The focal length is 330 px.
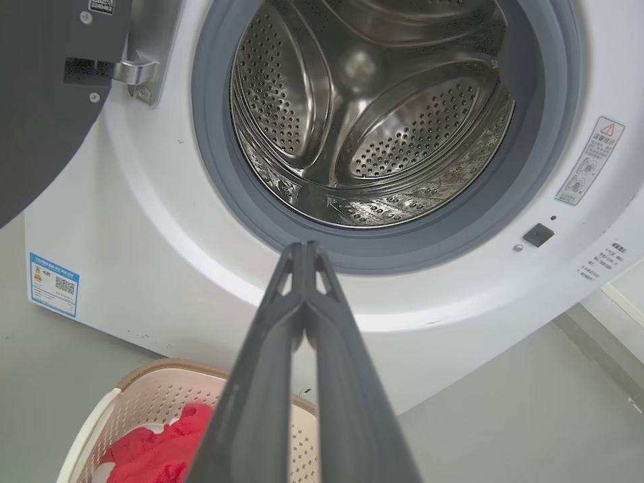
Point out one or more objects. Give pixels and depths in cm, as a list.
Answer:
- steel drum (380, 113): 66.3 cm

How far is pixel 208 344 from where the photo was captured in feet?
1.604

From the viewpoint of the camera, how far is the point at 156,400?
428 millimetres

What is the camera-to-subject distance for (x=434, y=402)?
770 mm

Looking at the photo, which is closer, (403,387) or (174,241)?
(174,241)

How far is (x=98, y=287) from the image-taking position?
43.8 centimetres

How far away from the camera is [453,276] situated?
1.316 feet

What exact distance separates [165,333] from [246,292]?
0.161 m

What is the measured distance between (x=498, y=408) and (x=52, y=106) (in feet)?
3.466

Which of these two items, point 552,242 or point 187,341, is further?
point 187,341

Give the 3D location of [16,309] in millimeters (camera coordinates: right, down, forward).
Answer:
(-463, 104, 475)

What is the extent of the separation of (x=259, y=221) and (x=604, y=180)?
0.347 metres

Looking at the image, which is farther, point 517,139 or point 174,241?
point 174,241

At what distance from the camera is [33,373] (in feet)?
1.427

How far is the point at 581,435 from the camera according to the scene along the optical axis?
0.948m

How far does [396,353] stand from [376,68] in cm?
50.0

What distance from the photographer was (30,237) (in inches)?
15.42

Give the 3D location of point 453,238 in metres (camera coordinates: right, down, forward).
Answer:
(0.144, -0.003, 0.370)
